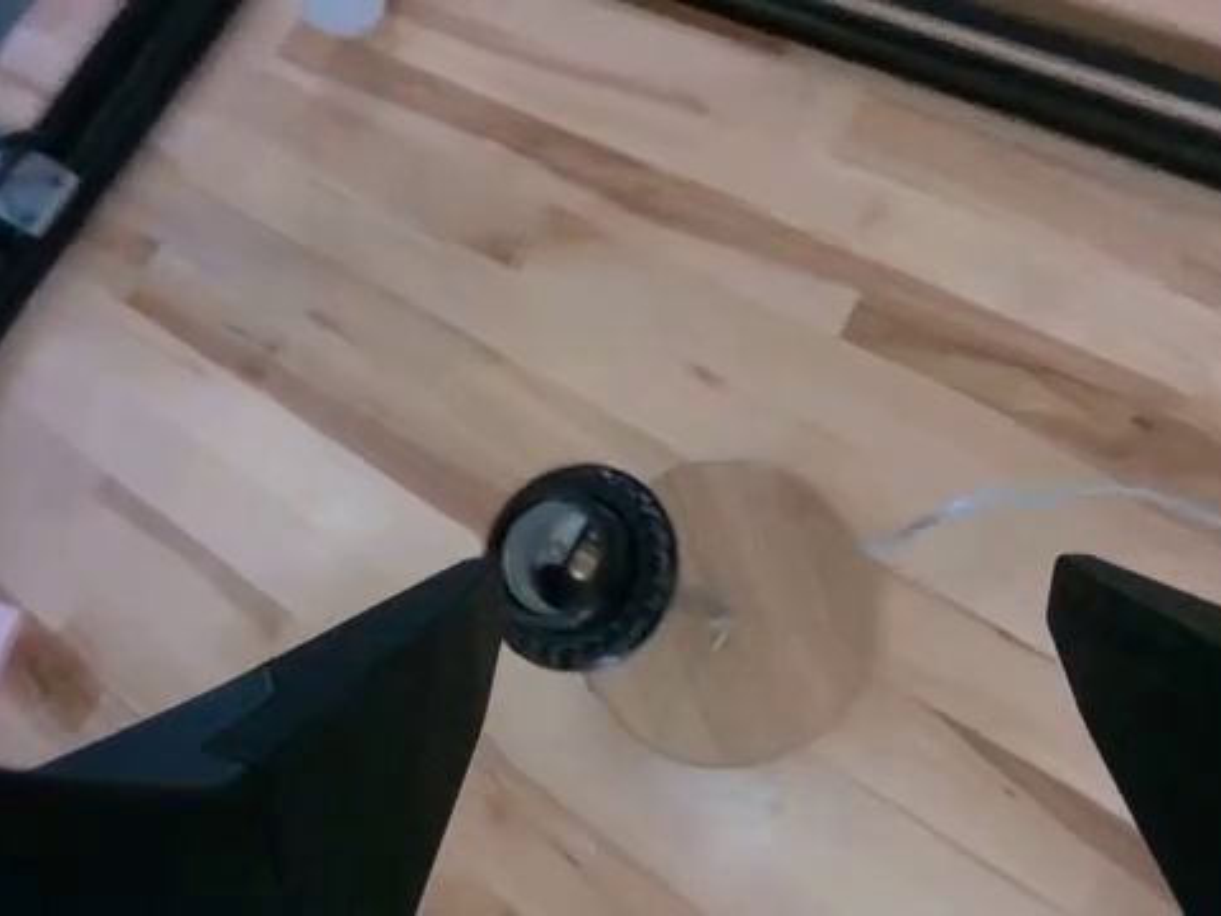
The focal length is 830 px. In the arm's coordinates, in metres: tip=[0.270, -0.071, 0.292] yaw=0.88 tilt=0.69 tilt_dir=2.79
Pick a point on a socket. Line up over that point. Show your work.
Socket: pixel (583, 566)
Going straight down, the gripper lands at: (922, 667)
Offset right in the picture ≈ -0.073 m
Offset up in the picture ≈ 0.019 m
Picture right, in the arm's axes = (cos(yaw), sin(yaw)) = (cos(0.88), sin(0.88)) = (0.637, 0.771)
Picture up, in the arm's axes = (-sin(yaw), cos(yaw)) = (-0.771, 0.637)
Move = offset right * picture right + offset up * picture up = -0.073 * (0.637, 0.771) + 0.019 * (-0.771, 0.637) = (-0.061, -0.044) m
Target = tip + move = (0.270, -0.071) + (-0.061, -0.044) = (0.209, -0.115) m
Distance to move = sqrt((-0.061)^2 + (-0.044)^2) = 0.075 m
Lined up to begin with (within 0.02 m)? 0.075 >= 0.02, so no
